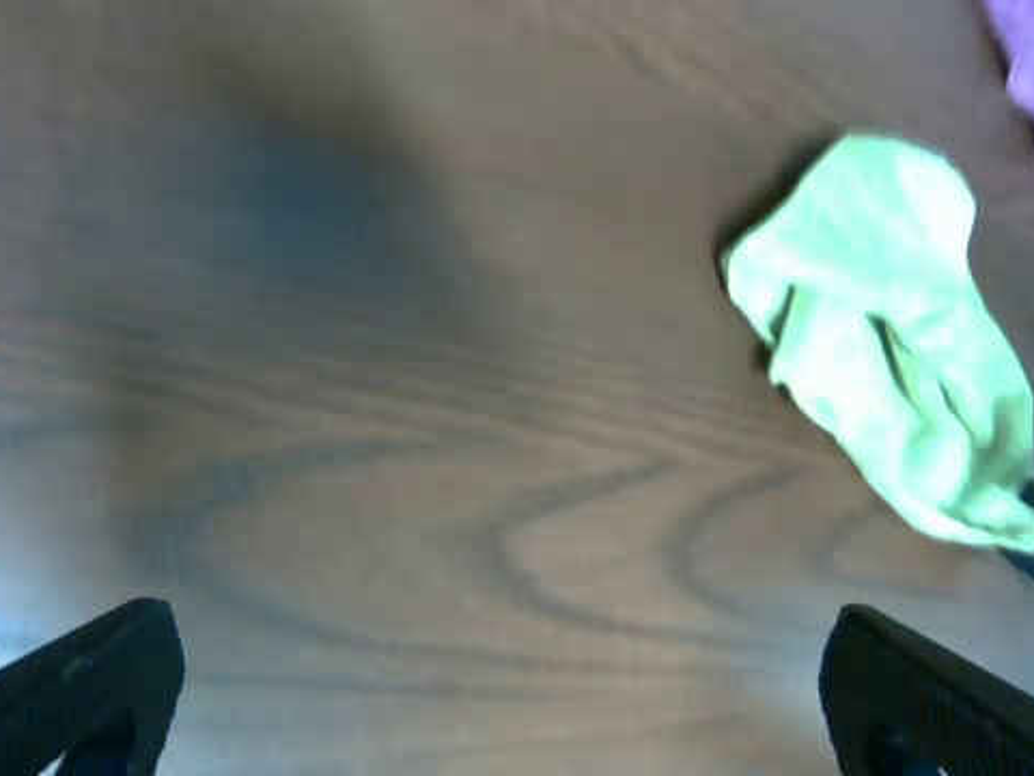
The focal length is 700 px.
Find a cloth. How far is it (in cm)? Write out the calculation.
Pixel: (899, 369)
Opposite edges: (823, 156), (939, 538)
Size in the image = sqrt((939 - 823)^2 + (538 - 156)^2) = 399 px
Actual size ≈ 21.9 cm
Distance = focal length * actual size / size in the image = 700 * 21.9 / 399 = 38.4 cm
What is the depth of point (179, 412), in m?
0.213
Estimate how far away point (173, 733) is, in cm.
20.4
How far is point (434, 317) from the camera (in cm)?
25.9
